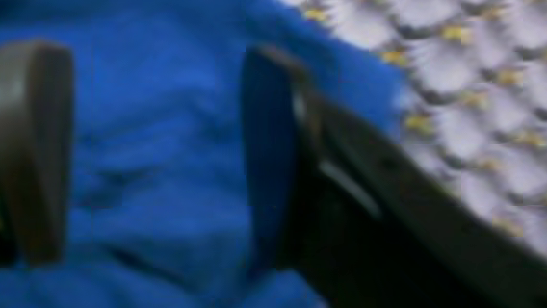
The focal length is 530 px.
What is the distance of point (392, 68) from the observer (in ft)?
0.672

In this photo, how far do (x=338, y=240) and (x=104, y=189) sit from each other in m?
0.118

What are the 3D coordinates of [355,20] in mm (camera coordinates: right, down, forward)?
(32, -55, 226)

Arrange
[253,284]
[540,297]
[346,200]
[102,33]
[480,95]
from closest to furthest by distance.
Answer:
1. [540,297]
2. [346,200]
3. [102,33]
4. [253,284]
5. [480,95]

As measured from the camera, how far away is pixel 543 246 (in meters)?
0.273

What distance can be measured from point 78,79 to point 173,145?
0.141 feet

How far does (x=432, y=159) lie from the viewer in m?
0.246

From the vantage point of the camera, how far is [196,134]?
196 mm

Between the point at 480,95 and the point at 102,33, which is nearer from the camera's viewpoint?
the point at 102,33

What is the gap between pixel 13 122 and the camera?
0.252ft

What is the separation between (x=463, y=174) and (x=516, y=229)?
3.8 cm

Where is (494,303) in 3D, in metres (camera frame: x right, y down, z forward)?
(0.022, 0.015, 0.061)

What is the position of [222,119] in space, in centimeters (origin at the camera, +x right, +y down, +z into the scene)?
(-1.9, -1.3, 19.7)

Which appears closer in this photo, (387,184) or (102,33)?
(387,184)

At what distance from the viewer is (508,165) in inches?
10.30

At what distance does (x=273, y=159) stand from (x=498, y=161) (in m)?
0.185

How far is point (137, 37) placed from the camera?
0.607ft

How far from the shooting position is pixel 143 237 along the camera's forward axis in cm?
18.3

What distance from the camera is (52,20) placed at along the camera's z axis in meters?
0.174

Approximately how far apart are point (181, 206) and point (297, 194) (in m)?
0.101

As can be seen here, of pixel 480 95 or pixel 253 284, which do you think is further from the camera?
pixel 480 95

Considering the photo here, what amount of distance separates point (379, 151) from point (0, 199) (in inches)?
2.47

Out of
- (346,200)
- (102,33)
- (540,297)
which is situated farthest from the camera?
(102,33)
